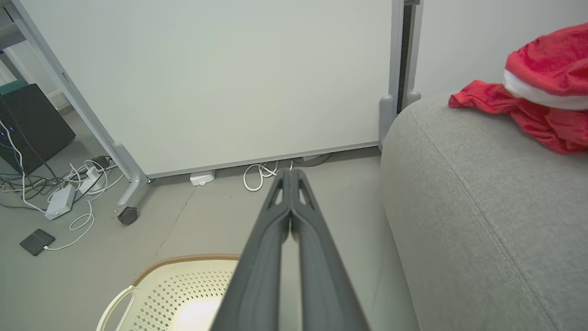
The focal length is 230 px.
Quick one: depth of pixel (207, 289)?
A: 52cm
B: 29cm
A

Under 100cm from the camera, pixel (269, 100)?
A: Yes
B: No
A

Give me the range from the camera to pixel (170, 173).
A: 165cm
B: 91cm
B

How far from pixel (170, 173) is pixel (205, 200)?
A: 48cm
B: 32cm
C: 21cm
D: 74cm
C

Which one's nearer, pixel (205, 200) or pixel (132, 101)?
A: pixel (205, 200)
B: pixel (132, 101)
B

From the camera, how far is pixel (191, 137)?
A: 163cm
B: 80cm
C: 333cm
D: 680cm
B

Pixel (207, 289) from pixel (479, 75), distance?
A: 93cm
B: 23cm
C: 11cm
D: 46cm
A

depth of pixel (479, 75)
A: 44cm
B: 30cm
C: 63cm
C

